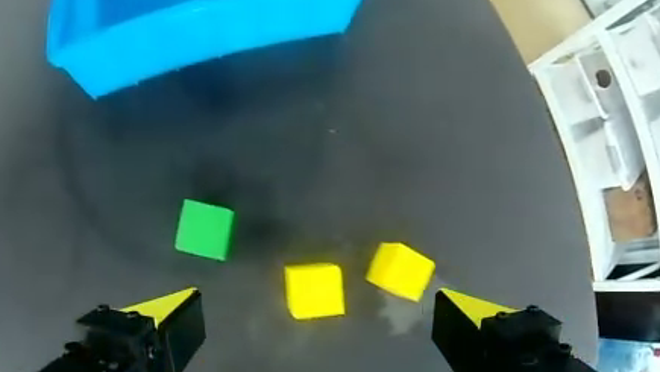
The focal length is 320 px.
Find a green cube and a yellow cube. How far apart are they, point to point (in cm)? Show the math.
Green cube: at (207, 226), depth: about 17.4 cm
Yellow cube: at (316, 292), depth: about 17.9 cm
Difference across the image: about 7.3 cm
Depth difference = 17.9 - 17.4 = 0.5 cm
Total distance = sqrt(difference across the image^2 + depth difference^2) = sqrt(7.3^2 + 0.5^2) = 7.3 cm
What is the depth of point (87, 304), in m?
0.17
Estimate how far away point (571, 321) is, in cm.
25.0
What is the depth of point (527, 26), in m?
1.38
